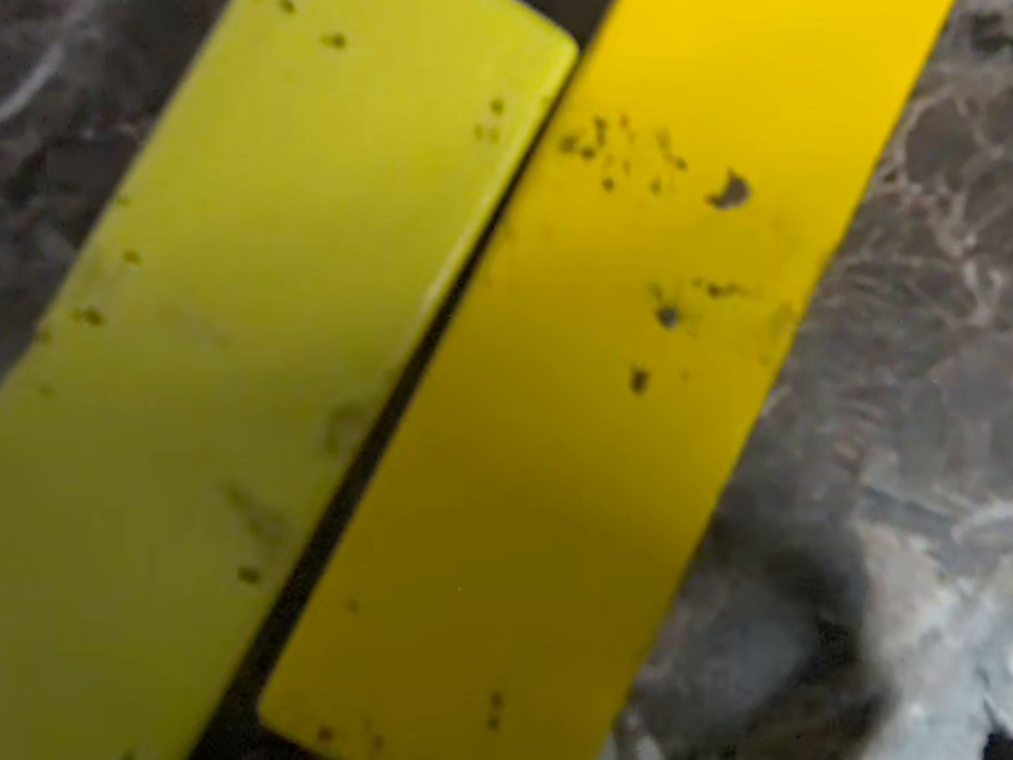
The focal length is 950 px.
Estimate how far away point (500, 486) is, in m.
0.09
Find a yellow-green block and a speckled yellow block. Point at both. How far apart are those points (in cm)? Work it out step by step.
Yellow-green block: pixel (168, 420), depth ≈ 8.4 cm
Speckled yellow block: pixel (611, 331), depth ≈ 9.0 cm
Difference across the image ≈ 4.0 cm
Depth difference = 9.0 − 8.4 = 0.6 cm
Total distance = √(difference across the image² + depth difference²) = √(4.0² + 0.6²) = 4.0 cm
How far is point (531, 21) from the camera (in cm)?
8.9
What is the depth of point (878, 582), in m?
0.11
